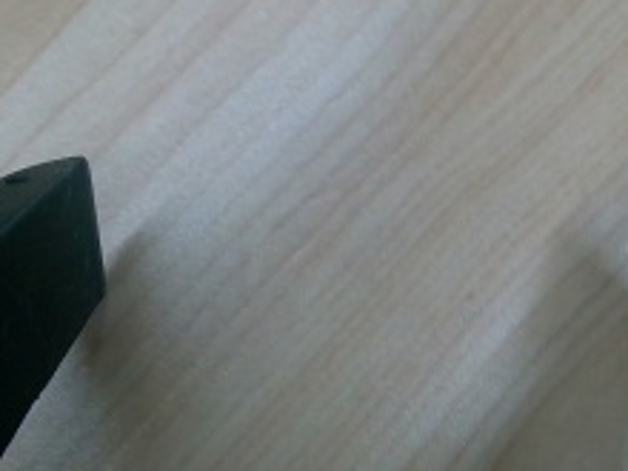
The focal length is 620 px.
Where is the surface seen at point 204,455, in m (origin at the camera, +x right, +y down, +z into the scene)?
(-0.016, 0.032, 0.094)

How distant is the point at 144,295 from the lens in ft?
0.332

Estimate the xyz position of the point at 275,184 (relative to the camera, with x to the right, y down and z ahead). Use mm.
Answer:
(-7, -9, 107)

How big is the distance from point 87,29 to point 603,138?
9.8 centimetres

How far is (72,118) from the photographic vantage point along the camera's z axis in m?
0.111

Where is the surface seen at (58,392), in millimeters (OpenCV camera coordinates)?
(-39, 24, 97)

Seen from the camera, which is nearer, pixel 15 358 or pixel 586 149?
pixel 15 358

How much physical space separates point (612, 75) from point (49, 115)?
10.4 cm

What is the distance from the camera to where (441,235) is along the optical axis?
104 mm

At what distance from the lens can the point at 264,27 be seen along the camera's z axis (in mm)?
116

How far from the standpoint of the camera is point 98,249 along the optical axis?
0.092 meters

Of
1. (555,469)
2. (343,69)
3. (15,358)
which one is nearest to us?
(15,358)

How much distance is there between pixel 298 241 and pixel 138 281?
1.05 inches

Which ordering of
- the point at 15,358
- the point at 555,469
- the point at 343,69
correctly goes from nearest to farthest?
the point at 15,358 < the point at 555,469 < the point at 343,69

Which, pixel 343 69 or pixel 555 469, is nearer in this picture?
pixel 555 469

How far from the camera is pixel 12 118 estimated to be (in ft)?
0.363

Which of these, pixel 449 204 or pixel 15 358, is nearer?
pixel 15 358

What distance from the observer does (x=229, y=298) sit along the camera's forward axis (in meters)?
0.101

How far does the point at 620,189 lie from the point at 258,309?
0.066m

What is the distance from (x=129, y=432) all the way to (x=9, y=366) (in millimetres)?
30

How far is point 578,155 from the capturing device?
108 millimetres

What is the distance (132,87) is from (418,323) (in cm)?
6.6

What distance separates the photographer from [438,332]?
99 millimetres
